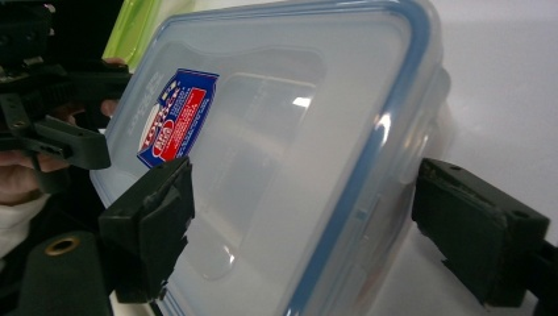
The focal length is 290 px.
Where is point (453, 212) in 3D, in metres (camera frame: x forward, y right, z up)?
(0.077, 0.047, -0.015)

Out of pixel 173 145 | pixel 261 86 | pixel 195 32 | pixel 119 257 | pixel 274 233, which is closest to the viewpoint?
pixel 119 257

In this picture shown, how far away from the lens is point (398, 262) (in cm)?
12.3

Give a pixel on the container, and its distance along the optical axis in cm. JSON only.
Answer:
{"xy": [283, 150], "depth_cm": 9.2}

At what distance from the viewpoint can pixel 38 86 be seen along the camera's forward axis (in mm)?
205

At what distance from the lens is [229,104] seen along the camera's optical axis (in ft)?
0.374

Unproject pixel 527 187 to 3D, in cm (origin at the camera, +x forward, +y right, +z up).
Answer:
(10.4, 9.1, -1.1)

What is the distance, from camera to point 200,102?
0.414 feet

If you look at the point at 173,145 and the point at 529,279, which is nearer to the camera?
the point at 529,279

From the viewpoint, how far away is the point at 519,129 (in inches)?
4.34

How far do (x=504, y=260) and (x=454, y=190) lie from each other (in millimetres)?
19

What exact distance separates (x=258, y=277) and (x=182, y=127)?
77 mm

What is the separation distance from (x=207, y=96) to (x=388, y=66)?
0.252 ft

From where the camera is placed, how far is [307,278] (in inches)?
2.92

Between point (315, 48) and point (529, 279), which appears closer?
point (529, 279)

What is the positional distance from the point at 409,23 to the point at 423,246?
8.8 cm

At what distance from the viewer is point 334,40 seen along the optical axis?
0.094m

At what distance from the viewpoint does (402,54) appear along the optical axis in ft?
0.256
